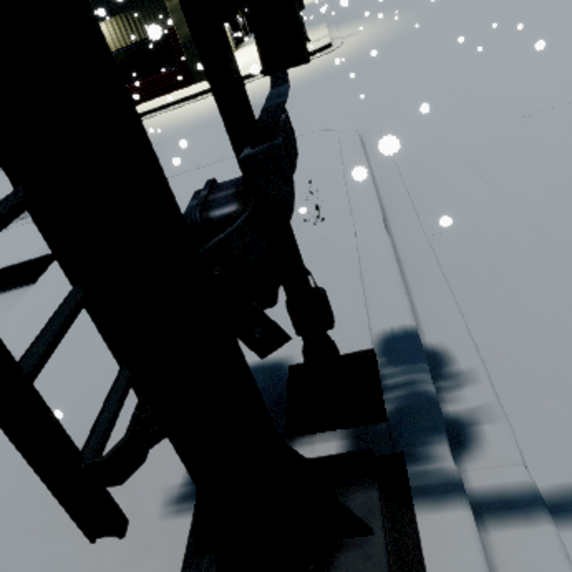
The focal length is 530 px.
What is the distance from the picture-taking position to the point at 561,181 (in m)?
6.24

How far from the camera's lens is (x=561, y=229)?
541 cm

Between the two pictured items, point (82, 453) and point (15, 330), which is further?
point (15, 330)

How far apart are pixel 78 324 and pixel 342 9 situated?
34.2 m

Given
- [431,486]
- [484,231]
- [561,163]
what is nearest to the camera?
[431,486]

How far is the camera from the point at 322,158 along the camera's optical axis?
8.87 meters

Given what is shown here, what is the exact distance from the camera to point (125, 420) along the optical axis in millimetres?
4415

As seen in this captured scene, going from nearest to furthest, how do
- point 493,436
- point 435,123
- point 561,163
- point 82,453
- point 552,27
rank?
point 82,453 → point 493,436 → point 561,163 → point 435,123 → point 552,27

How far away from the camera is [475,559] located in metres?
2.62

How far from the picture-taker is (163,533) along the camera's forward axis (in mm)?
3302

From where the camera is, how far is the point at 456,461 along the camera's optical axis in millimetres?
3379

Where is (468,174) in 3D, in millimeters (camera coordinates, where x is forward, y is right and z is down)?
(7188, 2368, -1456)

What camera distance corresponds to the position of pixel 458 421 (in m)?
3.64

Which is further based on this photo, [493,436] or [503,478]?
[493,436]

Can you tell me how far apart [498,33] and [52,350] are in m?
14.8

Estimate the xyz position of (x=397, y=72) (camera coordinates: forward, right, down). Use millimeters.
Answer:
(13843, 2773, -5435)

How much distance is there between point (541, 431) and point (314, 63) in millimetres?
18319

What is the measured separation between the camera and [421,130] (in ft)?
30.6

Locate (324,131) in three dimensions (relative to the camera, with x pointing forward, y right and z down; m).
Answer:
(10.24, 0.69, -2.93)

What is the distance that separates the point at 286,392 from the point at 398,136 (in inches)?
259

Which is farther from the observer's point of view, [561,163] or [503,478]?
[561,163]

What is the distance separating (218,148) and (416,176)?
674 cm

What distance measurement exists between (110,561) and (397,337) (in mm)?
2583
